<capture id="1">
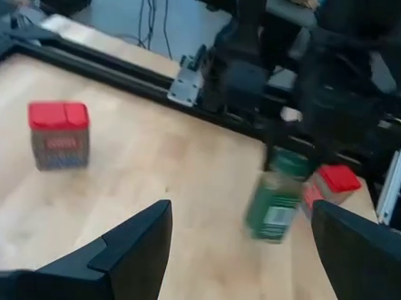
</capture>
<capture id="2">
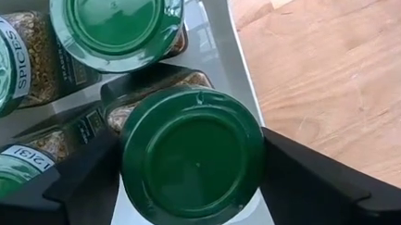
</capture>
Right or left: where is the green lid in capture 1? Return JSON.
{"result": "right"}
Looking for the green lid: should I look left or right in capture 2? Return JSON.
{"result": "left"}
